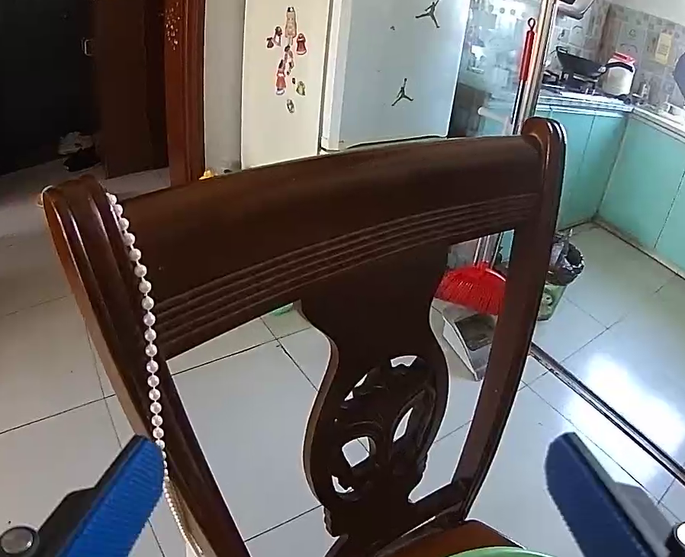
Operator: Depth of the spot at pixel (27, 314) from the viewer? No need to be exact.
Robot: The camera is 59 inches from the spot at pixel (27, 314).
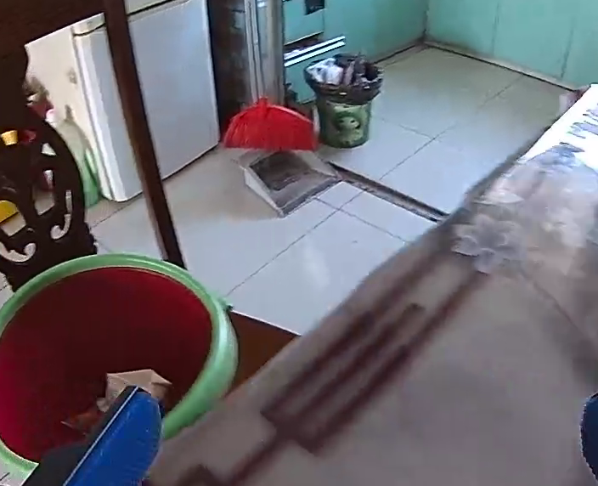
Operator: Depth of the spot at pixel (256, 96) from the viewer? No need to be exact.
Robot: The camera is 69 inches from the spot at pixel (256, 96).
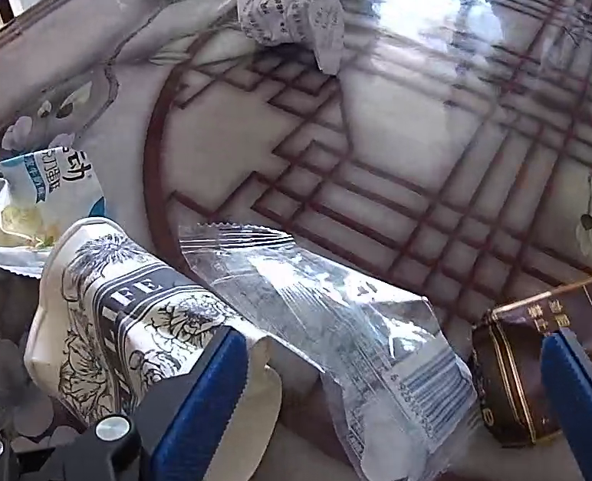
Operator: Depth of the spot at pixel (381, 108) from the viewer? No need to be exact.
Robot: The camera is 9 inches from the spot at pixel (381, 108).
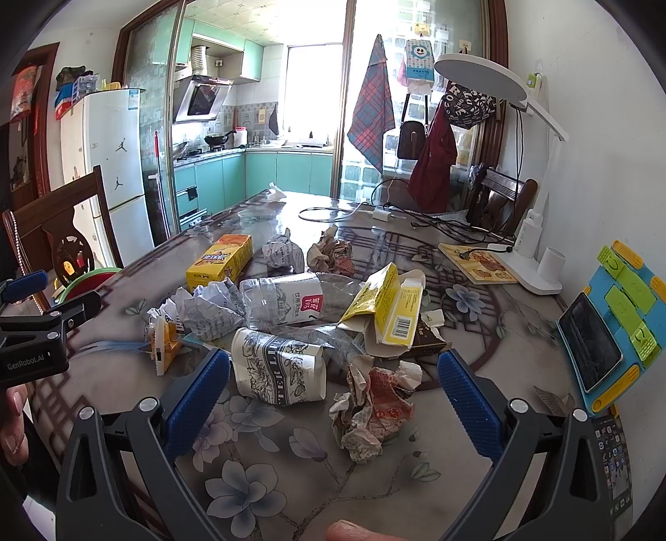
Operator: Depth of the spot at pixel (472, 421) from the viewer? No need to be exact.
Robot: The camera is 3 inches from the spot at pixel (472, 421).
